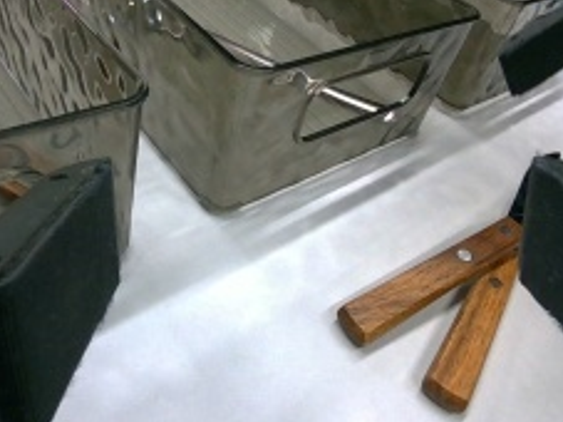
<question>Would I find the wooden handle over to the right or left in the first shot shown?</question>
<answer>right</answer>
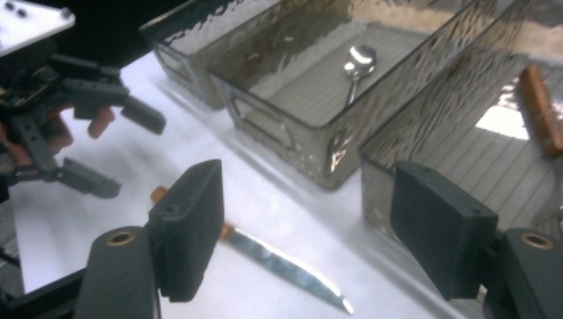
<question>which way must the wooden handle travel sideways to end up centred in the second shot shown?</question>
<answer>left</answer>
